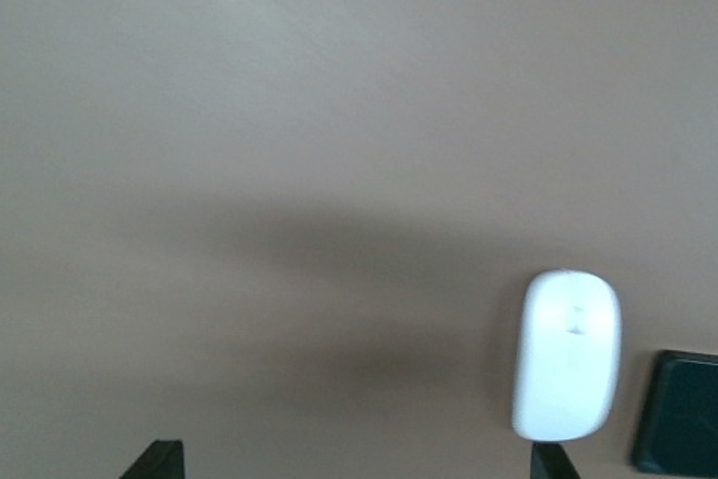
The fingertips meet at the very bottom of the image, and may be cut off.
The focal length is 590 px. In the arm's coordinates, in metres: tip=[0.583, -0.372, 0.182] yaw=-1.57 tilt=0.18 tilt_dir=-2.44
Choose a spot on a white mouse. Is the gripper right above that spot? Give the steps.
White mouse: pixel (567, 370)
Where the gripper would land: (339, 265)
Gap right in the image: about 0.135 m
Gap up in the image: about -0.068 m
Image right, in the arm's axes = (cos(yaw), sin(yaw)) = (cos(-1.57), sin(-1.57)) = (0.001, -1.000)
Image up, in the arm's axes = (-sin(yaw), cos(yaw)) = (1.000, 0.001)
Move = gap right * image right + gap up * image up = 0.135 * (0.001, -1.000) + (-0.068) * (1.000, 0.001) = (-0.068, -0.135) m
Goal = tip + move = (0.583, -0.372) + (-0.068, -0.135) = (0.515, -0.507) m
Length of the move = sqrt((-0.068)^2 + (-0.135)^2) = 0.151 m
Lined up (within 0.02 m)? 0.151 >= 0.02, so no
